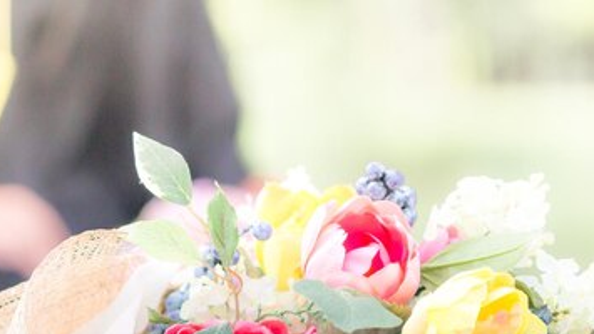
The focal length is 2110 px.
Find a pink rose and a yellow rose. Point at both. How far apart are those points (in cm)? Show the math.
Pink rose: at (365, 251), depth ≈ 110.0 cm
Yellow rose: at (464, 326), depth ≈ 107.4 cm
Difference in the image plane ≈ 6.2 cm
Depth difference = 110.0 − 107.4 = 2.6 cm
Straight-line distance = √(difference in the image plane² + depth difference²) = √(6.2² + 2.6²) = 6.7 cm
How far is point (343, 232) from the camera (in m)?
1.101
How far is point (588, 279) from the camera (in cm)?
111.4
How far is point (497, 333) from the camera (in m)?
1.090
